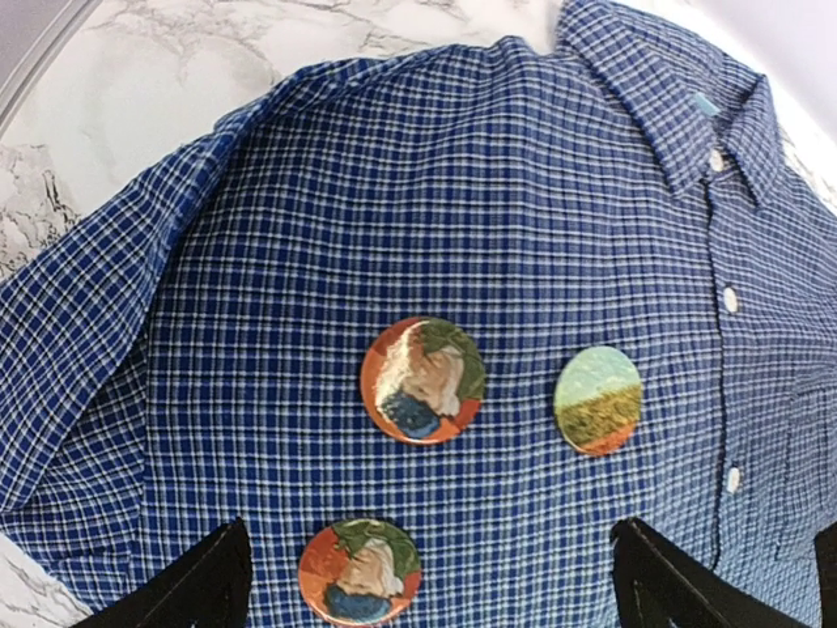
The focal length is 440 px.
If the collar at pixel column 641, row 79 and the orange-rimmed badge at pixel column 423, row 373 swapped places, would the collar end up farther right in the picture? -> no
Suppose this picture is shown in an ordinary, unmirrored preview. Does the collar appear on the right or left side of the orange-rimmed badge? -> right
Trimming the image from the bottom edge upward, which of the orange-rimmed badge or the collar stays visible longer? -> the collar
